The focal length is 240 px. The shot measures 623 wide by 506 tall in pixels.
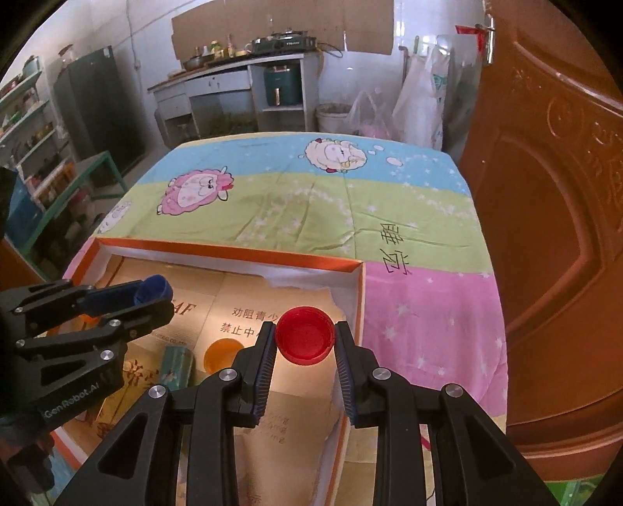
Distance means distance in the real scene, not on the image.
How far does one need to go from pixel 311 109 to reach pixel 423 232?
1.492 m

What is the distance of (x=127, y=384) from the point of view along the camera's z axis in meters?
0.135

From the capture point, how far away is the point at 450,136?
1.001 m

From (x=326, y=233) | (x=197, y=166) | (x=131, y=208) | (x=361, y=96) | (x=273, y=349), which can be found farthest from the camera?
(x=361, y=96)

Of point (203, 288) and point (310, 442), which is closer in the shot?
point (310, 442)

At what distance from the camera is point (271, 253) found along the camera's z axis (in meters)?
0.169

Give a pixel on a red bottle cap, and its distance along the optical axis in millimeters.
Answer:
[306, 341], 115 millimeters

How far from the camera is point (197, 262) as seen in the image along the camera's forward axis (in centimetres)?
19.5

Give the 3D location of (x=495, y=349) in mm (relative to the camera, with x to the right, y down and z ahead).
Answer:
(153, 67, 141)

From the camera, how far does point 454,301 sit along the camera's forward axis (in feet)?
0.561

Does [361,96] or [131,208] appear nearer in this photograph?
[131,208]

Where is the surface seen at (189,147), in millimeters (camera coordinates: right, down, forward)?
(-238, -241, 401)

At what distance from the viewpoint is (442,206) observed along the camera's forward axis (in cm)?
24.1

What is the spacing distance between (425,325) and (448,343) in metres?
0.024

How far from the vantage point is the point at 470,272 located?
186mm

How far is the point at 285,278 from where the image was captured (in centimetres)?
18.3

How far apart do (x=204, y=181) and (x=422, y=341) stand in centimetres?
32.1

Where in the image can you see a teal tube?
[177, 366]
